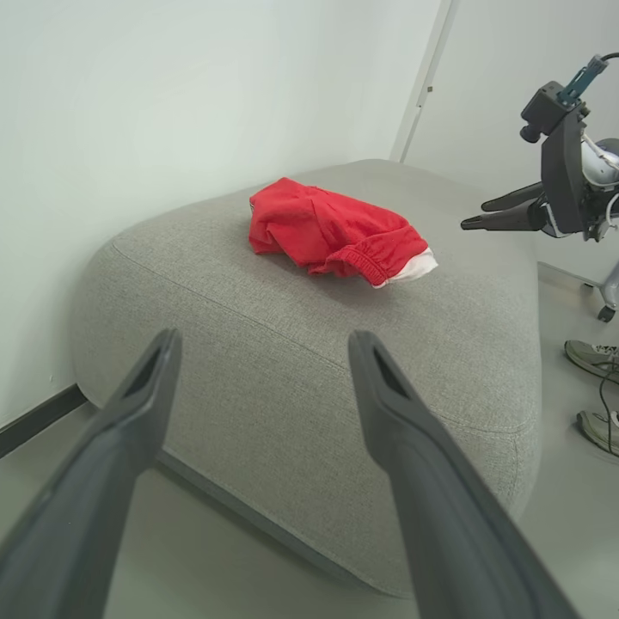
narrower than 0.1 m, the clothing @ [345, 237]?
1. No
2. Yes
2

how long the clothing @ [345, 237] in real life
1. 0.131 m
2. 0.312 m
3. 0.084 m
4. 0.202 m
4

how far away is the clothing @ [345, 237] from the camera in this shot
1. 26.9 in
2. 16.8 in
2

